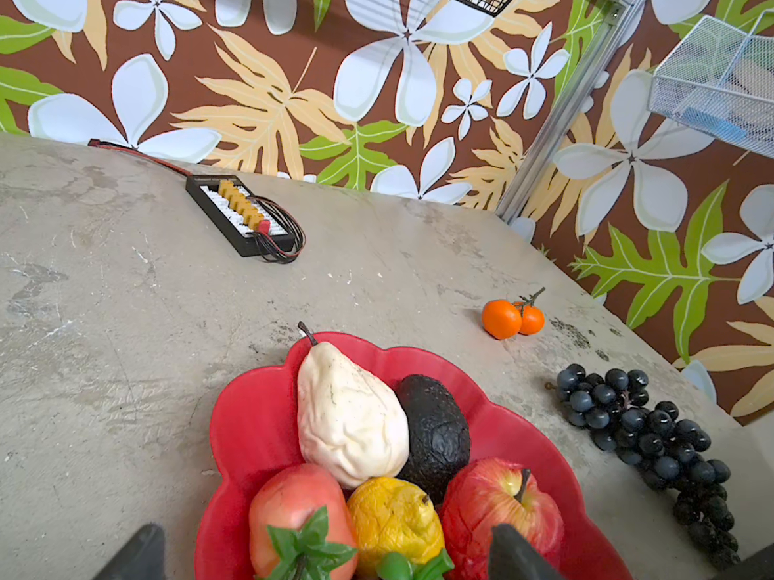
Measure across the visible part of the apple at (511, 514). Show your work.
Actual size ≈ 6.4 cm
Edges: (445, 543), (552, 497)
Size in pixels = √((552 - 445)² + (543 - 497)²) = 116 px
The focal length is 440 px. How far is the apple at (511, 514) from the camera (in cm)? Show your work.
Depth = focal length · actual size / size in pixels = 440 · 6.4 / 116 = 24.3 cm
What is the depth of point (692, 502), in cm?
37.5
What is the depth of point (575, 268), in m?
0.833
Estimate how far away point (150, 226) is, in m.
0.451
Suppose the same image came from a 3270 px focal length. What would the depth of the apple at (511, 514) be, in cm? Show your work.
Depth = focal length · actual size / size in pixels = 3270 · 6.4 / 116 = 180.4 cm
